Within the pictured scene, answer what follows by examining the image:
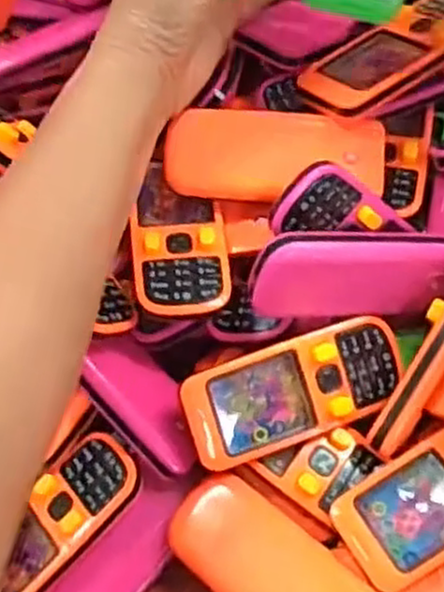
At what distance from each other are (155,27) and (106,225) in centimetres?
8.9

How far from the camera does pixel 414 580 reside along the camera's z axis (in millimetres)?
312

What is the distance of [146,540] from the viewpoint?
1.146 ft

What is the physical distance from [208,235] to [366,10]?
0.398 ft

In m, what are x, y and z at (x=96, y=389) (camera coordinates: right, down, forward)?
(-0.057, 0.042, 0.336)

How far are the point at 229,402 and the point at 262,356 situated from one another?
0.089 ft

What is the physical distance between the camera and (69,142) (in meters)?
0.281

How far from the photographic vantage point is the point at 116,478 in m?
0.343

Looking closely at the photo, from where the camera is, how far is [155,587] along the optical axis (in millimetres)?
344

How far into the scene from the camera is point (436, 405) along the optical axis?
1.109 feet

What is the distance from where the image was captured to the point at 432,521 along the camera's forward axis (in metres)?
0.326

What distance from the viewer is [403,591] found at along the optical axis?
31.2 cm

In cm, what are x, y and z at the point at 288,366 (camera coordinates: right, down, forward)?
(3.1, 3.2, 34.7)

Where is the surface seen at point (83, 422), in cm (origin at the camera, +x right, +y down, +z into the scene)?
(-6.7, 6.1, 36.0)

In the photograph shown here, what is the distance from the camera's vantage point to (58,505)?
34.6cm
